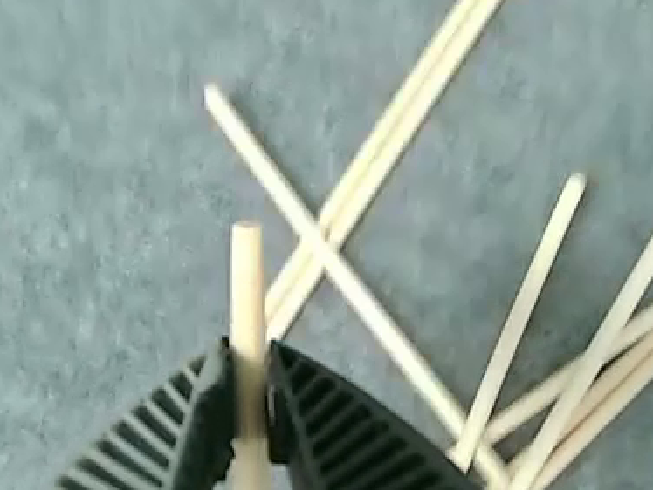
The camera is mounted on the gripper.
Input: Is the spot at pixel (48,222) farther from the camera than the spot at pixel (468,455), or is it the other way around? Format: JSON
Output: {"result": "spot at pixel (48,222)"}
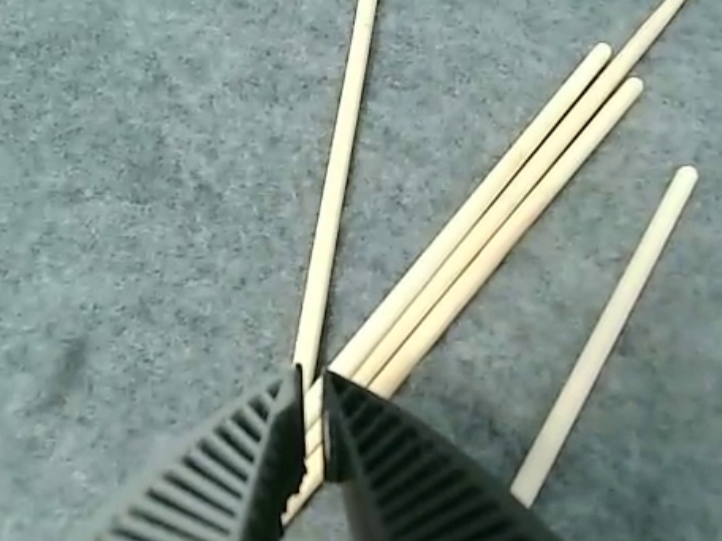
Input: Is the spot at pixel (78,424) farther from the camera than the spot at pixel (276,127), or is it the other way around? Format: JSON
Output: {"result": "spot at pixel (276,127)"}
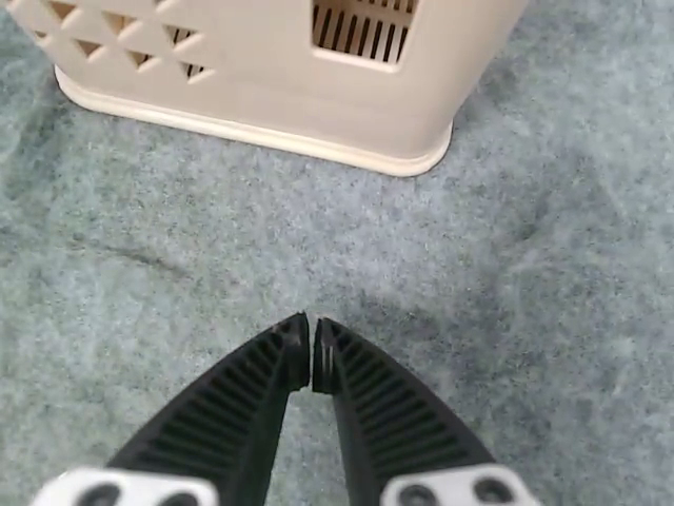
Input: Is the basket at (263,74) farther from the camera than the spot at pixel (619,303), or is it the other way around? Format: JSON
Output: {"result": "spot at pixel (619,303)"}
